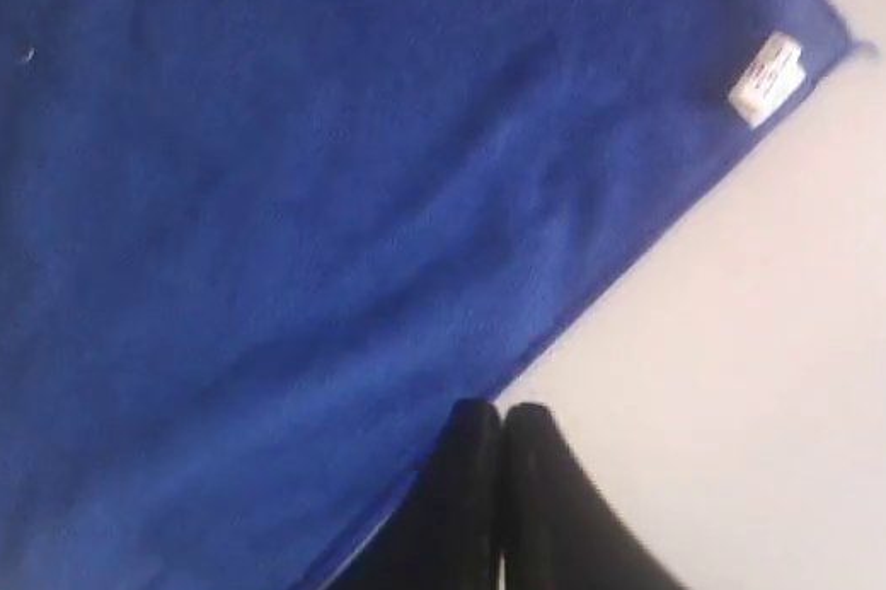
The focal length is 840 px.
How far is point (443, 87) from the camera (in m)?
0.27
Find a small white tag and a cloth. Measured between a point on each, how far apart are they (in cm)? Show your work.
Small white tag: pixel (776, 74), depth ≈ 28.5 cm
Cloth: pixel (314, 138), depth ≈ 26.6 cm
Gap across the image ≈ 15.4 cm
Depth gap = 28.5 - 26.6 = 1.9 cm
Distance = √(gap across the image² + depth gap²) = √(15.4² + 1.9²) = 15.5 cm
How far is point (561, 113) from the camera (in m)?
0.28
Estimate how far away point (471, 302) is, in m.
0.28
